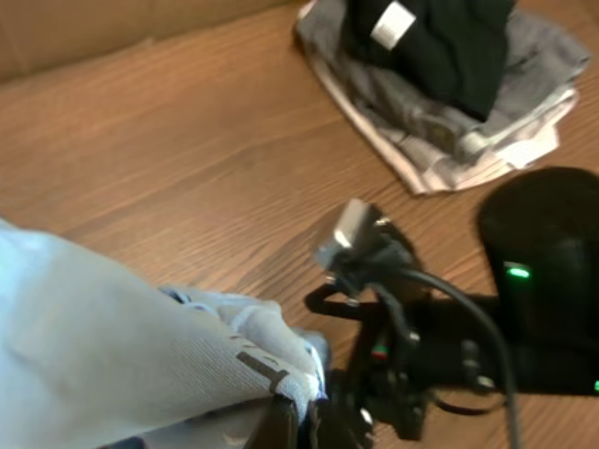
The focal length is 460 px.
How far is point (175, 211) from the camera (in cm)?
44.4
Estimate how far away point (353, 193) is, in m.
0.51
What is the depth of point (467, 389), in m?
0.25
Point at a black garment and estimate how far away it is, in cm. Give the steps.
Pixel: (449, 54)
Endpoints: (343, 40), (505, 62)
Span in the image = √((505 - 343)² + (62 - 40)²) = 163 px
True span ≈ 16.9 cm
Depth = focal length · true span / span in the image = 460 · 16.9 / 163 = 47.7 cm
